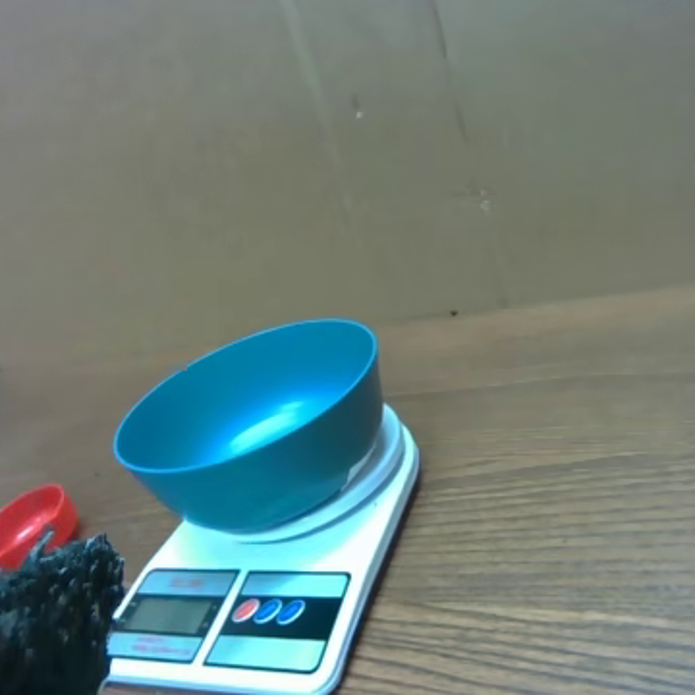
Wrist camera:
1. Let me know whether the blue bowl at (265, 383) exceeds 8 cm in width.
yep
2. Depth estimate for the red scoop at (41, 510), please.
Roughly 49.0 cm.
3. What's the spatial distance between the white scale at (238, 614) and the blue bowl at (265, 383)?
Roughly 17.7 cm.
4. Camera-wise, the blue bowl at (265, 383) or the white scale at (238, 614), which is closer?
That's the white scale.
